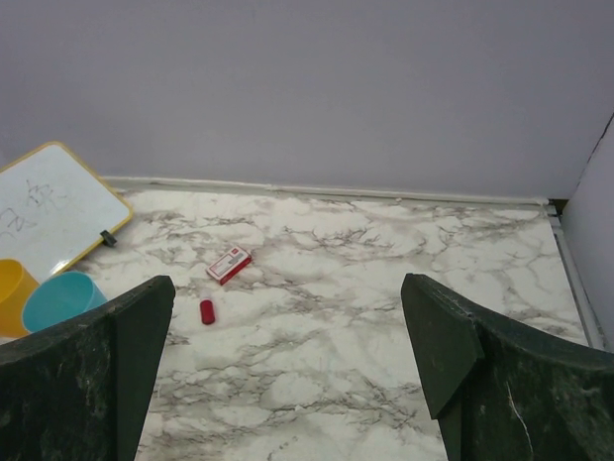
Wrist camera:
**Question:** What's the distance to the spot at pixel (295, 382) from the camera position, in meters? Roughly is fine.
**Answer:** 0.52

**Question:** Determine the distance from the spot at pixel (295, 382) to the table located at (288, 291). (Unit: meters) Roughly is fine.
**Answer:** 0.15

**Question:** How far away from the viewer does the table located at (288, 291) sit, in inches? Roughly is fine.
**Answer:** 24

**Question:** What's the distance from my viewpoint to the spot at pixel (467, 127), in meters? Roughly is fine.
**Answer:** 0.64

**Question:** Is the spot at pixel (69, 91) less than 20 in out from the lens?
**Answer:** no

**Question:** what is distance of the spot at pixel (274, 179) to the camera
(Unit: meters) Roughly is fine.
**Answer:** 0.80

